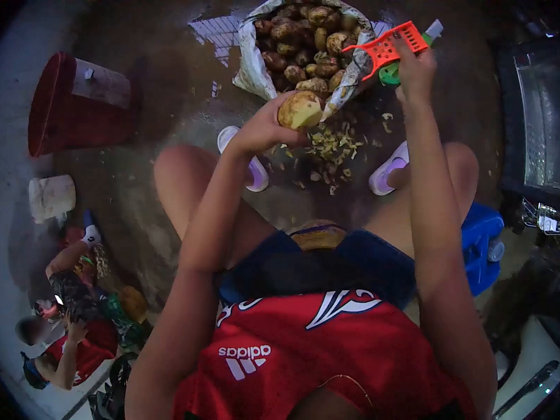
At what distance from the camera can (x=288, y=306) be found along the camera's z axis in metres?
0.239

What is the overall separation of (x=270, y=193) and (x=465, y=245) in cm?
68.2

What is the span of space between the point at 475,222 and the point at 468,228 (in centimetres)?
2.9

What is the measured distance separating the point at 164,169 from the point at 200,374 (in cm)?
31.6

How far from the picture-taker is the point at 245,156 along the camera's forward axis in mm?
299

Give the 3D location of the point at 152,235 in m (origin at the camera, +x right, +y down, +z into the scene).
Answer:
(-0.670, 0.136, 0.985)

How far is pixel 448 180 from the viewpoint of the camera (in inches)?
9.03

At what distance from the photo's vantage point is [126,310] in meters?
0.820

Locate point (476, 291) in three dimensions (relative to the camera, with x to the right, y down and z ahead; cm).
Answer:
(59.8, 25.3, 41.7)

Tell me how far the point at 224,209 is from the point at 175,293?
142 mm

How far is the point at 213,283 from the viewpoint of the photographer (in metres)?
0.298

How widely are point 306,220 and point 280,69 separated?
53.1cm

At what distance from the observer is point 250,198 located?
2.702 feet

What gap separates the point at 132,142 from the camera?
87.6 cm

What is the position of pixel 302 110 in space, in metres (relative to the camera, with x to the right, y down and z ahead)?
(0.028, -0.125, 0.251)

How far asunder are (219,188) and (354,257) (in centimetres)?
23.8

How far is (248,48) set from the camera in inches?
17.99

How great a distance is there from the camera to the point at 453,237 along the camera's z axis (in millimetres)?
218
